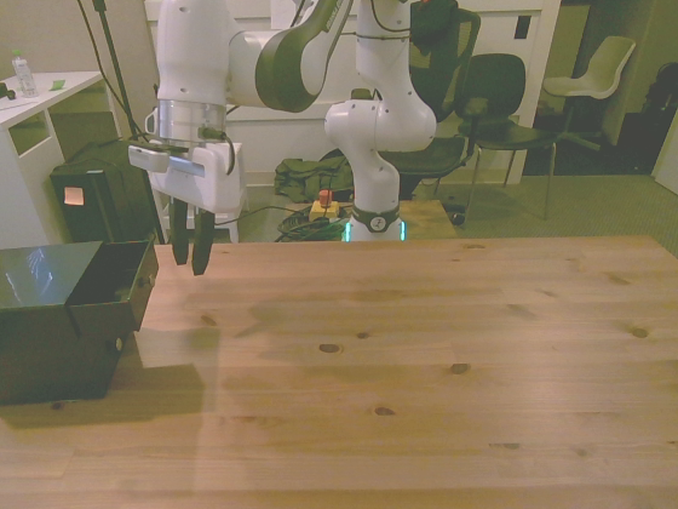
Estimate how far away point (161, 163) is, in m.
0.66
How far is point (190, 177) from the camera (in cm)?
59.6
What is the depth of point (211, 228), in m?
0.62
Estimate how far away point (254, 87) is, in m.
0.60
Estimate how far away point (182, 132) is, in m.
0.57
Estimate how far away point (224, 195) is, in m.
0.56
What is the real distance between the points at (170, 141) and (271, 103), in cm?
13.9
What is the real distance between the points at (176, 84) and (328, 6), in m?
0.23
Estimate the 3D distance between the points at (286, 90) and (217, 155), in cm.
12.4
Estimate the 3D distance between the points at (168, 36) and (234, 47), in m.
0.09
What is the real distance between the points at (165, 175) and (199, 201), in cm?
10.4
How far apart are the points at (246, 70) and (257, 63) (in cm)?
2.0
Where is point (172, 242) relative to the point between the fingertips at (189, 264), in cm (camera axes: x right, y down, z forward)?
-2.7, -3.2, 0.9
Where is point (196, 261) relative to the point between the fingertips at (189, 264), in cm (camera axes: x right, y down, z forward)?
2.0, -0.4, -4.0
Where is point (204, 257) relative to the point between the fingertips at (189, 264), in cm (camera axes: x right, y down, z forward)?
2.9, -0.9, -3.6
